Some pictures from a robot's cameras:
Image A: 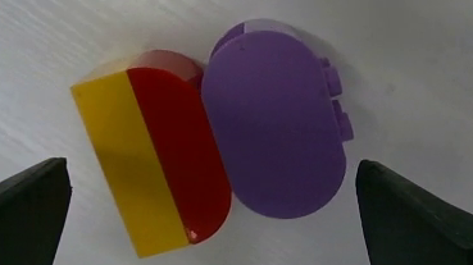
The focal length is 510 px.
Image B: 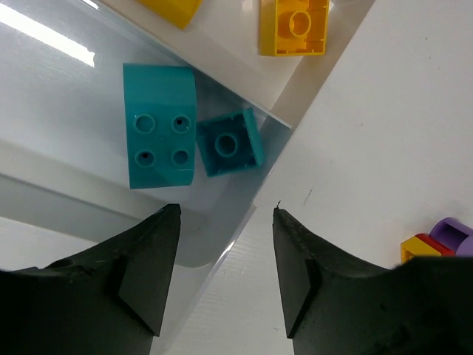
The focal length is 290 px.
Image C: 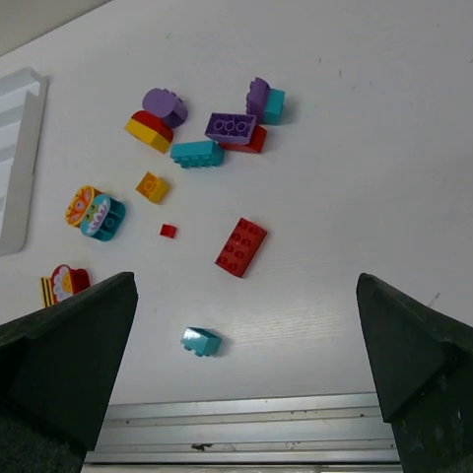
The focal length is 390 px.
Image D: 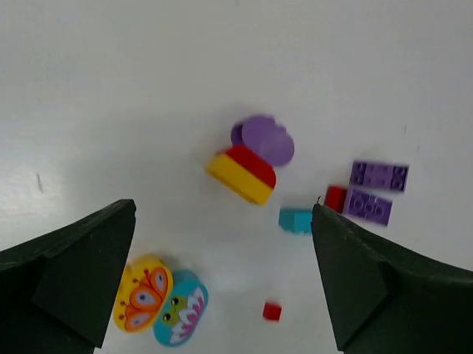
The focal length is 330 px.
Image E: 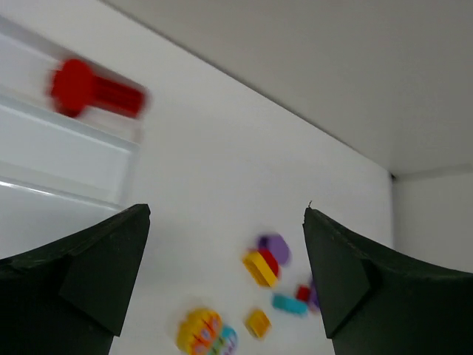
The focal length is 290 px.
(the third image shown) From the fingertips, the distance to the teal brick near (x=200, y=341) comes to 29.6 centimeters.
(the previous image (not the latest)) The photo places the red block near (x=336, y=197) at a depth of 37.8 centimeters.
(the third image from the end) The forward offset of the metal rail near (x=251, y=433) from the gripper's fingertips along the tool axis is 2.0 centimeters.
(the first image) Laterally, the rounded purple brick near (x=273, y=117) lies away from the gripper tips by 1.9 centimeters to the right.
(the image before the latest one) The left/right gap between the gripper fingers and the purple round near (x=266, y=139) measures 3.7 centimeters to the right.
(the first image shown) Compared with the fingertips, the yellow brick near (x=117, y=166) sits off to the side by 3.0 centimeters to the left.
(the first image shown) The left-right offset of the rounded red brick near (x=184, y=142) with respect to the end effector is 0.9 centimeters to the left.
